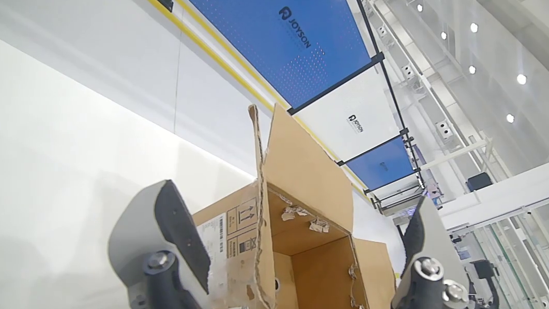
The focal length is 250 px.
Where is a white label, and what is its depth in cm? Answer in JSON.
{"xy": [212, 232], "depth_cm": 31.1}
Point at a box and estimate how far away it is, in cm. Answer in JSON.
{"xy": [290, 276], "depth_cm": 55.0}
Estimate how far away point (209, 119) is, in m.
1.535
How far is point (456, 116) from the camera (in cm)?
615.6
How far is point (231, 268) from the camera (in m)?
0.271
